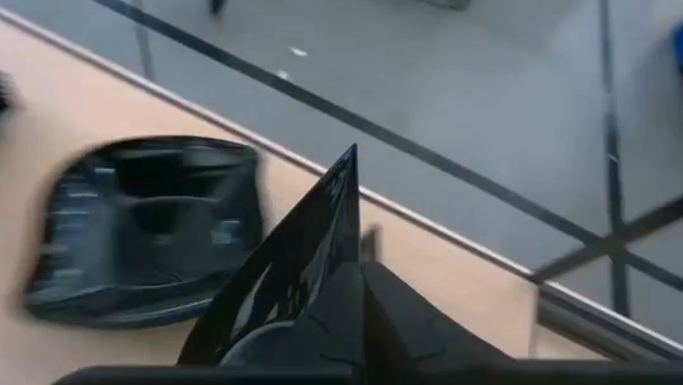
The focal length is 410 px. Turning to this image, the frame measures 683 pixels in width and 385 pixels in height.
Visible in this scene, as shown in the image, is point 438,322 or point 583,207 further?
point 583,207

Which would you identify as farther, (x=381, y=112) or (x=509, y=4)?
(x=509, y=4)

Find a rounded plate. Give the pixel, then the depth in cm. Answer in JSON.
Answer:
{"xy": [142, 225], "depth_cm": 16.8}

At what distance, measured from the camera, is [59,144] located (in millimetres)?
205

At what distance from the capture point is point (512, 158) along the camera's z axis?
1805mm

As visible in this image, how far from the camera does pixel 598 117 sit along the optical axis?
2.250 m

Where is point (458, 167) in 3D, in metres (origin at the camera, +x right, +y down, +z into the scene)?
(0.464, -0.099, 1.665)

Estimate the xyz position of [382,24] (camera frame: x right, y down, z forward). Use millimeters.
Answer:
(202, -825, 2079)

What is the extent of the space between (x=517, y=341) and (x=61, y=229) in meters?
0.224

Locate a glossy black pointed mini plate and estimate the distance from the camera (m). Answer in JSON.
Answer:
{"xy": [298, 270], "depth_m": 0.116}

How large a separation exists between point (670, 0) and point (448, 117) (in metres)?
2.989

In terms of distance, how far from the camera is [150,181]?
181 millimetres

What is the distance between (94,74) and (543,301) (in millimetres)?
310

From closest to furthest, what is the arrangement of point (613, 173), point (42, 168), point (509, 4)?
1. point (42, 168)
2. point (613, 173)
3. point (509, 4)

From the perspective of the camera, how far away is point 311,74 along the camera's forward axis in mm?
1699

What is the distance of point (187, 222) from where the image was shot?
17.5 cm

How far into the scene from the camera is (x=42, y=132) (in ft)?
0.674

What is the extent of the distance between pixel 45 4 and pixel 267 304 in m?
1.887

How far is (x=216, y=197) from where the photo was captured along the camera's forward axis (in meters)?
0.185
